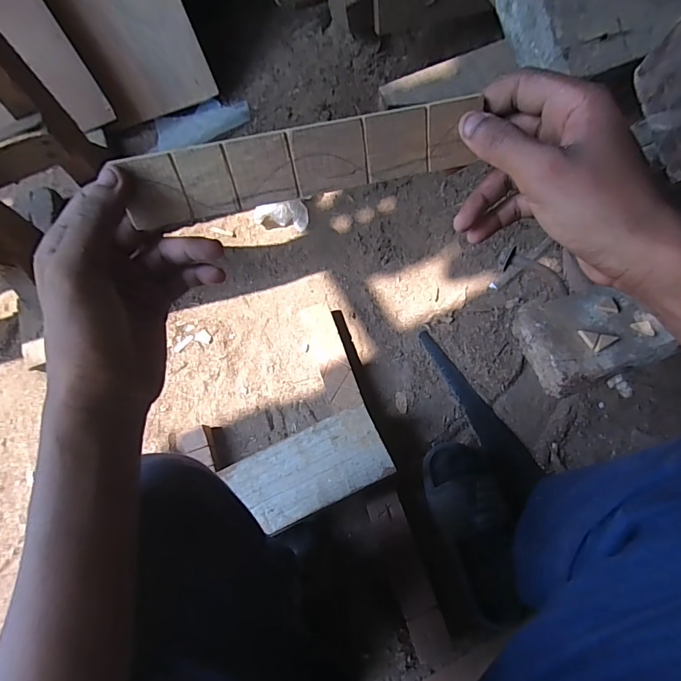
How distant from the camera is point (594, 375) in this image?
437mm

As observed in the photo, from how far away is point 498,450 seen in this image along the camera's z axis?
2.091 feet

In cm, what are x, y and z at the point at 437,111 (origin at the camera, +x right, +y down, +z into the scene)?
(5.3, -12.0, 23.9)

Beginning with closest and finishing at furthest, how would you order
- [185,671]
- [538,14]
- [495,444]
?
[185,671]
[538,14]
[495,444]

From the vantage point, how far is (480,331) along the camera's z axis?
73.1cm

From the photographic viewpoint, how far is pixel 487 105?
242mm

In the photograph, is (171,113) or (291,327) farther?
(171,113)

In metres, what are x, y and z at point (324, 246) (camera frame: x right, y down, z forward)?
(-0.028, -0.172, 0.842)

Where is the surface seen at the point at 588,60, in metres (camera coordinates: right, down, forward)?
(0.233, -0.258, 0.414)

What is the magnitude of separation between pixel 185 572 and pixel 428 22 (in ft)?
3.32

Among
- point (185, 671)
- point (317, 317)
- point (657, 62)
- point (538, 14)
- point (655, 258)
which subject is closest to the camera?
point (655, 258)

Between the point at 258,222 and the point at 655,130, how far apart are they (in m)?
0.68

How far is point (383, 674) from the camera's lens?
555 mm

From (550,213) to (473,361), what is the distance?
0.53 meters

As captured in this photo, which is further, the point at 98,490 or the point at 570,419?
the point at 570,419

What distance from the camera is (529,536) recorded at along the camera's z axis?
1.423ft

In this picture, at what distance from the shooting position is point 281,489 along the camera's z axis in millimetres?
583

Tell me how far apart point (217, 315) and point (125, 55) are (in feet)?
1.80

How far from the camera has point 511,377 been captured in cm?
69.4

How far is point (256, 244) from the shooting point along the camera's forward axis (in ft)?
2.84

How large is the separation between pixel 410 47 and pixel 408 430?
0.77 meters

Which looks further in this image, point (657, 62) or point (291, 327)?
point (291, 327)

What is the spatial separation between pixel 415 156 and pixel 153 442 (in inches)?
25.25
